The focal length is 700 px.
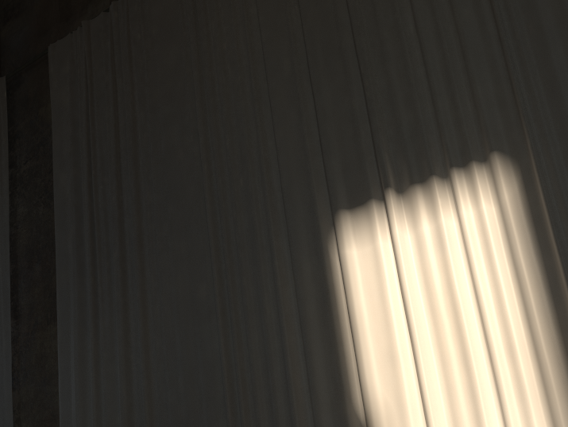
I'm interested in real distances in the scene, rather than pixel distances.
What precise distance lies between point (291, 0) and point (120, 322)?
4210mm

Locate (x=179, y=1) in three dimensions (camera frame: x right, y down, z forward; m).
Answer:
(-1.34, -2.65, 9.48)

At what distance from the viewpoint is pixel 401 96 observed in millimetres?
7209

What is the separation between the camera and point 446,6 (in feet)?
23.9

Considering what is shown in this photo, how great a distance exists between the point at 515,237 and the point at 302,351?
7.67 feet

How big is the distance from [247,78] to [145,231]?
218 centimetres

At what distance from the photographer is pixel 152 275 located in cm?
829

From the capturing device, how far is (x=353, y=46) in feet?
25.5

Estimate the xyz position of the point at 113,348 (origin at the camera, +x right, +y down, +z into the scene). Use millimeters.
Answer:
(-2064, 1622, 8323)

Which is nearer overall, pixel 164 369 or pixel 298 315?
pixel 298 315

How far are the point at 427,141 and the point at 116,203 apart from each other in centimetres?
410

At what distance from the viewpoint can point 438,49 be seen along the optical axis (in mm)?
7162

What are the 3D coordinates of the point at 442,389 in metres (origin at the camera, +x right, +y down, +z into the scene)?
(1.41, 1.54, 6.04)

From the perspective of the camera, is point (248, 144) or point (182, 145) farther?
point (182, 145)

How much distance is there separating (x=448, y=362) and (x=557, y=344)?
922 mm

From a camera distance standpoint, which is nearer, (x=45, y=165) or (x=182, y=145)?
(x=182, y=145)

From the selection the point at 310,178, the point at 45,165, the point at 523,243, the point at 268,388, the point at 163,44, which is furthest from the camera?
the point at 45,165

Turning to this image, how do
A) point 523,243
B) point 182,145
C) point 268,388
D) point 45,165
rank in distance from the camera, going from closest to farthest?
point 523,243, point 268,388, point 182,145, point 45,165

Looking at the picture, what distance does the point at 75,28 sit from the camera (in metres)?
10.9

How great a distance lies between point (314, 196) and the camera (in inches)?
290

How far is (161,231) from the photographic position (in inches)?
331

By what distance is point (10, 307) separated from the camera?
983 cm

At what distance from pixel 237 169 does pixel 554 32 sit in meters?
3.50
